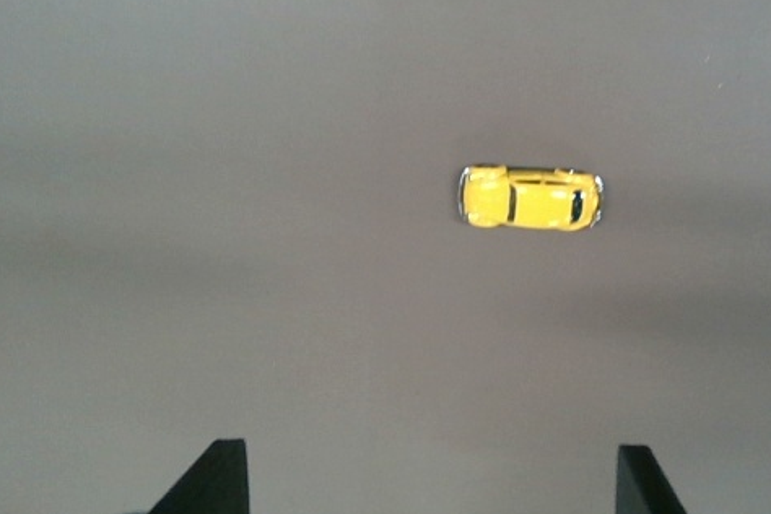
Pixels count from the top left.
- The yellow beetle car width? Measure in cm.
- 4.7 cm
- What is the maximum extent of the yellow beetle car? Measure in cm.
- 11.1 cm
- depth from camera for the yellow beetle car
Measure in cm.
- 47.4 cm
